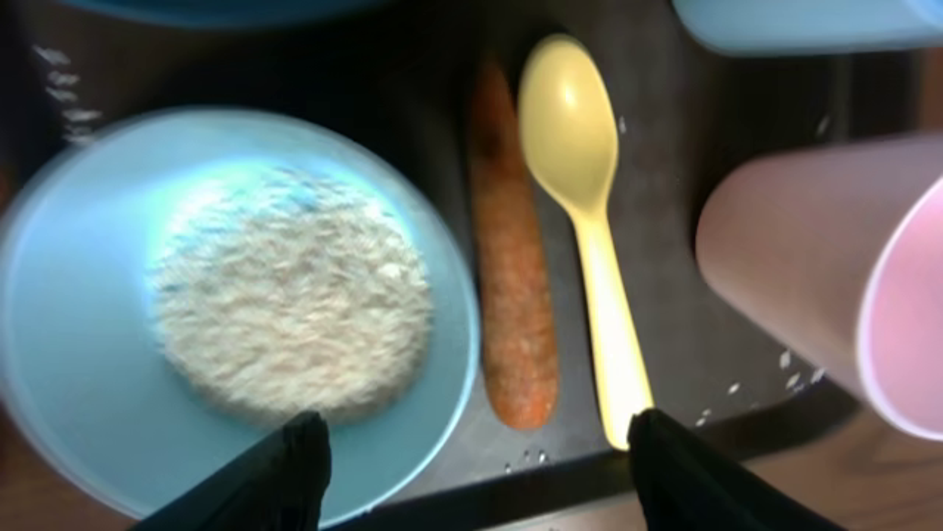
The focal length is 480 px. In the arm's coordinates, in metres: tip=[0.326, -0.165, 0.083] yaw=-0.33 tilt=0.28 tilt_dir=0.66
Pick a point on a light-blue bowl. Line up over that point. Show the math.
Light-blue bowl: pixel (112, 418)
Spot straight below the gripper: (439, 319)
Error right in the image: about -0.101 m
Error up in the image: about -0.024 m
Image right, in the arm's axes = (cos(yaw), sin(yaw)) = (cos(-0.33), sin(-0.33)) = (0.946, -0.324)
Image up, in the arm's axes = (-sin(yaw), cos(yaw)) = (0.324, 0.946)
Move = error right * image right + error up * image up = -0.101 * (0.946, -0.324) + (-0.024) * (0.324, 0.946) = (-0.103, 0.010) m
Target = tip + move = (0.326, -0.165) + (-0.103, 0.010) = (0.223, -0.155) m
Length of the move = sqrt((-0.103)^2 + 0.010^2) = 0.103 m
Lined up to begin with (within 0.02 m)? 0.103 >= 0.02, so no
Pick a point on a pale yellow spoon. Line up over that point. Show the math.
Pale yellow spoon: pixel (568, 123)
Spot straight below the gripper: (439, 319)
Error right in the image: about 0.043 m
Error up in the image: about 0.066 m
Image right, in the arm's axes = (cos(yaw), sin(yaw)) = (cos(-0.33), sin(-0.33)) = (0.946, -0.324)
Image up, in the arm's axes = (-sin(yaw), cos(yaw)) = (0.324, 0.946)
Move = error right * image right + error up * image up = 0.043 * (0.946, -0.324) + 0.066 * (0.324, 0.946) = (0.062, 0.049) m
Target = tip + move = (0.326, -0.165) + (0.062, 0.049) = (0.388, -0.116) m
Length of the move = sqrt(0.062^2 + 0.049^2) = 0.079 m
Lined up to begin with (within 0.02 m)? 0.079 >= 0.02, so no
